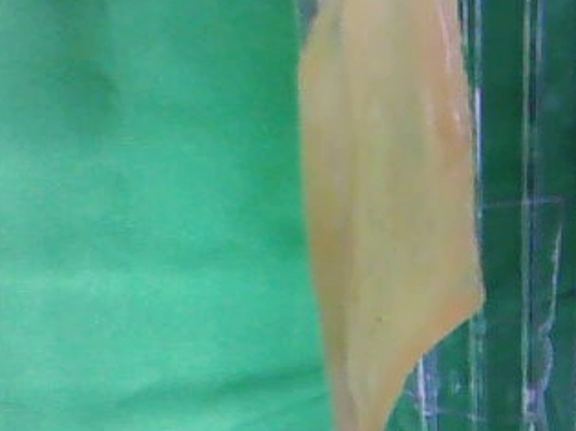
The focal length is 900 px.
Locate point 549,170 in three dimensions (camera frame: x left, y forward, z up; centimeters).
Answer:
(-5.2, 17.8, 0.9)

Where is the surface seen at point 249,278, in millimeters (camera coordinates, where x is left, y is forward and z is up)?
(8, 195, -13)

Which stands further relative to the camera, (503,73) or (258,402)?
(258,402)

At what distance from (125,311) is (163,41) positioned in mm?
63

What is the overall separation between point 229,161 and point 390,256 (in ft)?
0.124

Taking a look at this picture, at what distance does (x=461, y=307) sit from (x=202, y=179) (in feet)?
0.196

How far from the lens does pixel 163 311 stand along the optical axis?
7.89 inches

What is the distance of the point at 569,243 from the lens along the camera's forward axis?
0.185 m

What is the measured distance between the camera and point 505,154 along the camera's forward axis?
178 mm

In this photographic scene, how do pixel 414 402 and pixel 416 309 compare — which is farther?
pixel 414 402

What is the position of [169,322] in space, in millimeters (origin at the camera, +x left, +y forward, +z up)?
(26, 202, -24)

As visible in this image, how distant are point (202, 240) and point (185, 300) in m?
0.015

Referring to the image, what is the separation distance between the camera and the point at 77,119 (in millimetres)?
182

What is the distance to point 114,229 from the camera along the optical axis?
0.631 ft

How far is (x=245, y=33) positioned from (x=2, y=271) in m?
0.077

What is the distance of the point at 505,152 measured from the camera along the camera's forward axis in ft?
0.582

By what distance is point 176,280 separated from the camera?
197 mm

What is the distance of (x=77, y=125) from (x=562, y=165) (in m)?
0.097

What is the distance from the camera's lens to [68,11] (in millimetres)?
172

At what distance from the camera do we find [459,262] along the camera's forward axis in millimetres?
183

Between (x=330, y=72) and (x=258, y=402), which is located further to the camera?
(x=258, y=402)
